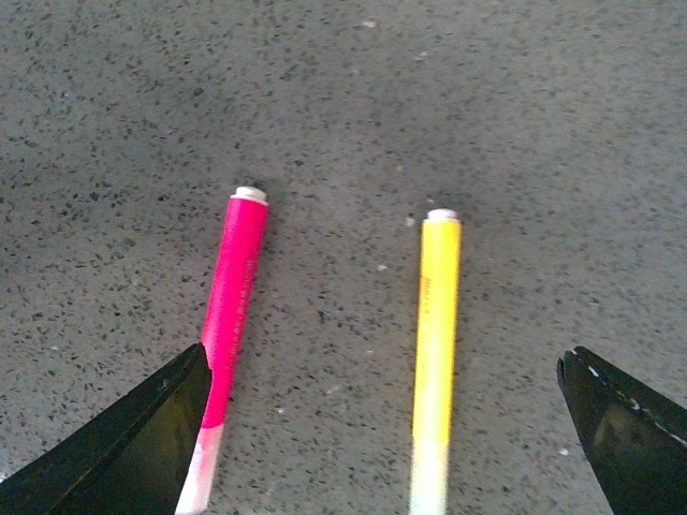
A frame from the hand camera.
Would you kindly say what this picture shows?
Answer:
It shows a pink stick and a yellow stick, each with white ends, lying on a dark grey speckled surface between two black gripper fingers.
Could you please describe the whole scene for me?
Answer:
Two slim, brightly coloured sticks lie roughly side by side on a grey, speckled surface, with the pink one on the left and the yellow one on the right. Both have whitish ends. Two dark gripper fingers reach in from the lower left and lower right of the view.
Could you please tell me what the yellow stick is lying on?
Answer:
A grey speckled surface.
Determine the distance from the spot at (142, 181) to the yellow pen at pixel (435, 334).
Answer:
13.9 cm.
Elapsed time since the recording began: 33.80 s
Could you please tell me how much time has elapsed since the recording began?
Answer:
33.80 s have elapsed since the recording began.
